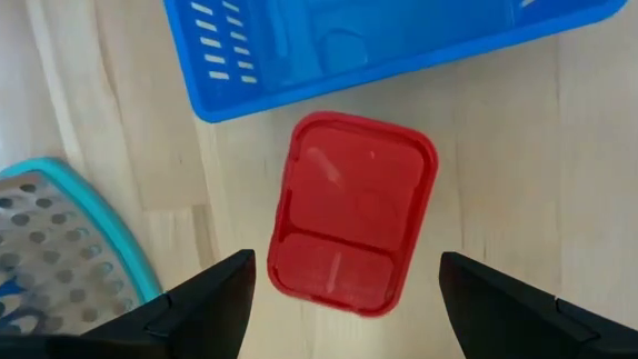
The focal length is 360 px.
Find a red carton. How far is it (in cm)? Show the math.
Pixel: (351, 210)
Edge pixels: (323, 304), (373, 120)
Apparent span = sqrt((373 - 323)^2 + (304 - 120)^2) = 191 px
Physical span ≈ 6.4 cm
Distance = focal length * physical span / apparent span = 360 * 6.4 / 191 = 12.1 cm
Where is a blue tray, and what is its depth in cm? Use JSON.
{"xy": [399, 45], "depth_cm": 17.7}
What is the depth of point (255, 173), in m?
0.21
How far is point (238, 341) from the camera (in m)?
0.09
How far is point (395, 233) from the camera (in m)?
0.12
